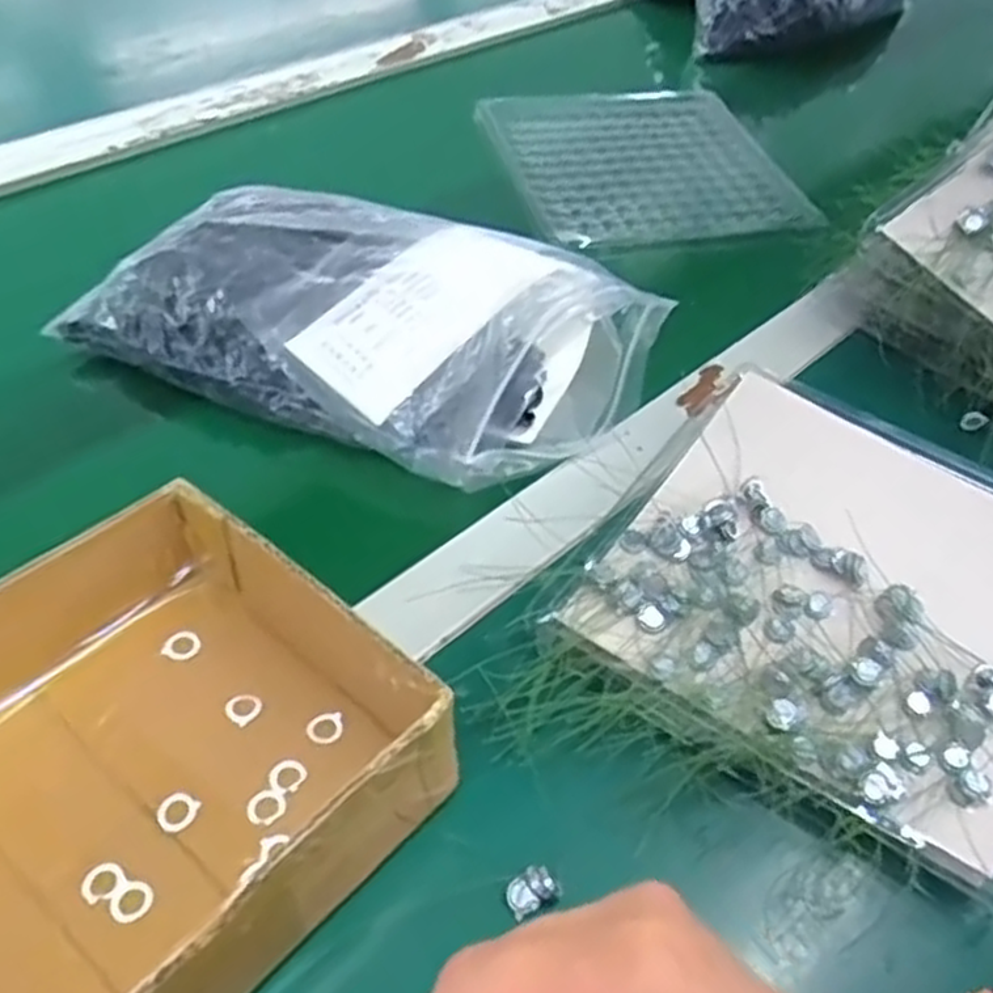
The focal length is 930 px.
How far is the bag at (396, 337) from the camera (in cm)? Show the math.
Edges: (142, 245), (622, 416)
Actual span ~ 27.5 cm
Apparent span = sqrt((622 - 142)**2 + (416 - 245)**2) = 510 px
Distance = focal length * actual span / apparent span = 930 * 27.5 / 510 = 50.1 cm
